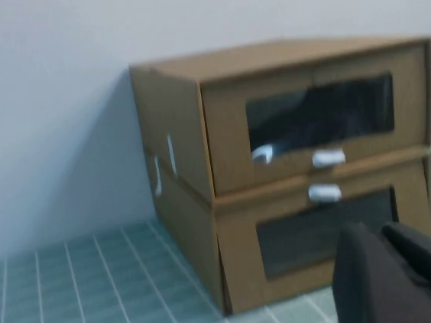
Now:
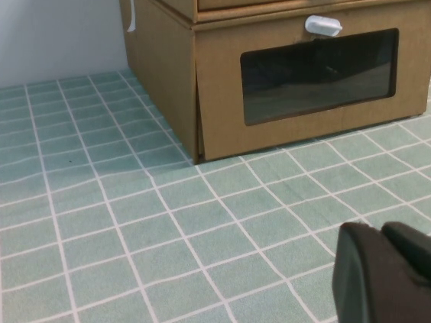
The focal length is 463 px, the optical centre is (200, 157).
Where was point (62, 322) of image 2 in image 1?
out of view
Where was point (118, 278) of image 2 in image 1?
out of view
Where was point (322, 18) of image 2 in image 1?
[322, 186]
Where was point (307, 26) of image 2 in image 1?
[310, 196]
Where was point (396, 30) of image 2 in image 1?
[392, 187]
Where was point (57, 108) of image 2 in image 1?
[95, 265]
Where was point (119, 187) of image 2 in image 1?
out of view
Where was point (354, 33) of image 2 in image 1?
[353, 195]
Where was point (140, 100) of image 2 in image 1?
[169, 250]
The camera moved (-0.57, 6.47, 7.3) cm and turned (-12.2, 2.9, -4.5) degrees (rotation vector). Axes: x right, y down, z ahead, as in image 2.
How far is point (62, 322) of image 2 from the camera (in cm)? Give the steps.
Same point in image 1: out of view, so can't triangulate
Estimated depth ~ 31.5 cm
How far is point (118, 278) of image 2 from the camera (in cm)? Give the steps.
Same point in image 1: out of view, so can't triangulate
Estimated depth ~ 34.7 cm
